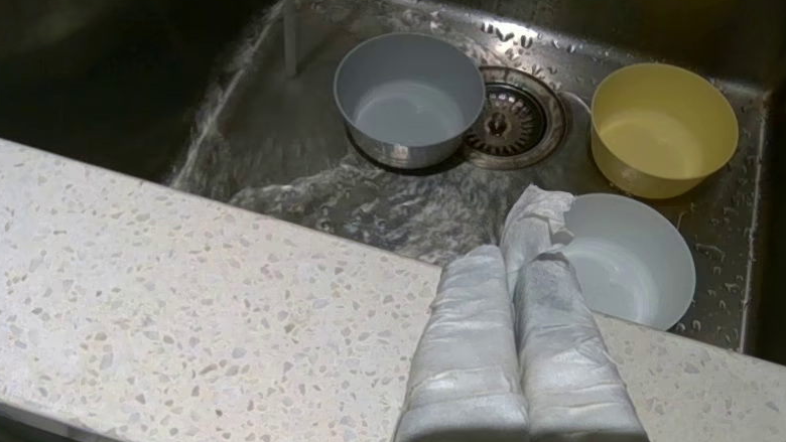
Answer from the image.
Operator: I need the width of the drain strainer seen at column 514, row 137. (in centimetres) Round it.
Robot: 7 centimetres
